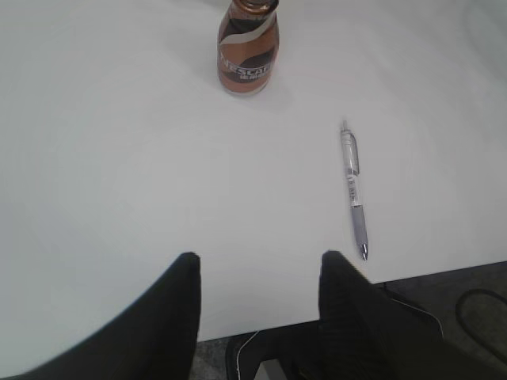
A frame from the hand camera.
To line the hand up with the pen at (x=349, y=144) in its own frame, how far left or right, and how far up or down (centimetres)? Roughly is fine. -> Move 10 cm to the right and 4 cm down.
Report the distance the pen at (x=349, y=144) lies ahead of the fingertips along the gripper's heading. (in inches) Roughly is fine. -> 12 in or so.
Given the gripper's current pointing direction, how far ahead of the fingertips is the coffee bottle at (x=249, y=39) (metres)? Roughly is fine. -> 0.24 m along the approach axis.
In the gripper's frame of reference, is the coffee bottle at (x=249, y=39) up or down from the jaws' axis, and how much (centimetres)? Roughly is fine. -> Go 6 cm up.
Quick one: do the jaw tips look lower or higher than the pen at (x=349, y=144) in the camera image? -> In the camera image, the jaw tips appear lower than the pen at (x=349, y=144).
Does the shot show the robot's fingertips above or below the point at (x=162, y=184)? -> The robot's fingertips appear below the point at (x=162, y=184) in the shot.
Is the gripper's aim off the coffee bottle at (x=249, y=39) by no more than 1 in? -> no
